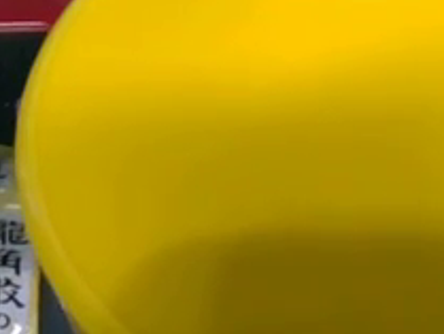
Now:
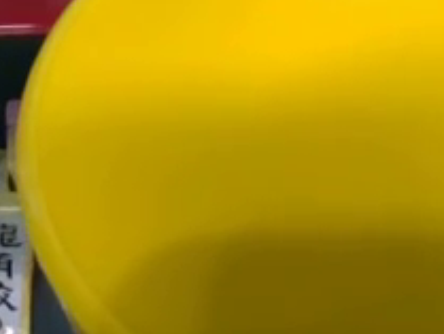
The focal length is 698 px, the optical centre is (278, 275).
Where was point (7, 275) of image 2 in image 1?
[15, 272]
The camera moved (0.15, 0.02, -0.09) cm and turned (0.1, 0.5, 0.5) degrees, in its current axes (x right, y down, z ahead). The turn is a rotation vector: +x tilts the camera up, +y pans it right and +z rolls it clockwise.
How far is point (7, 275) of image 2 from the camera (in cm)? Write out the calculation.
Match in image 1: (15, 272)
Lens distortion: small
With the camera's turn undone = (15, 272) rotated by (-0.1, -0.5, -0.5) degrees = (8, 276)
Shift in x = 8 - 7 = 1 px, too small to triangulate
Estimated depth ~ 68.8 cm
